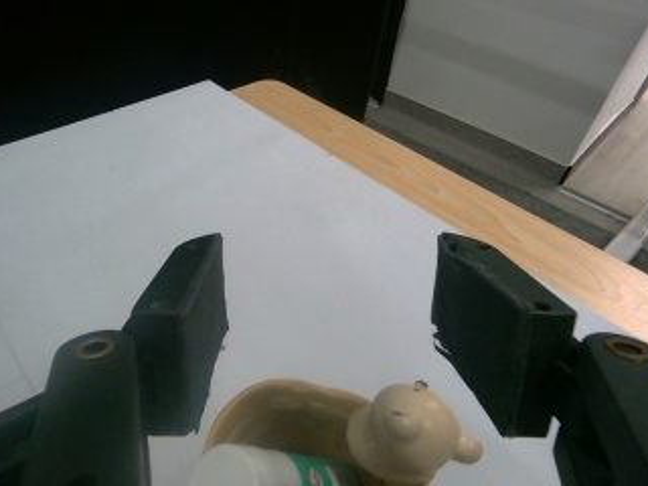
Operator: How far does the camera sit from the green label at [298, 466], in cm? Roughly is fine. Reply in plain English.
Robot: The z-distance from the camera to the green label at [298, 466] is 14 centimeters.
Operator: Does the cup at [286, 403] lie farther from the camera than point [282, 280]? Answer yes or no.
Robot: no
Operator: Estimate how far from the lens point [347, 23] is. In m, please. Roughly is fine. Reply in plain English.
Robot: The z-distance from the camera to point [347, 23] is 1.11 meters.
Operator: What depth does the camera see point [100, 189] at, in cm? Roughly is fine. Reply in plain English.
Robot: In this image, the depth of point [100, 189] is roughly 35 centimeters.
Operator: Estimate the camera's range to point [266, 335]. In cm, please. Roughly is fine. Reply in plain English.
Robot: Measured from the camera, point [266, 335] is 27 centimeters away.
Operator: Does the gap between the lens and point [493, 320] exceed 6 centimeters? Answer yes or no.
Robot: yes
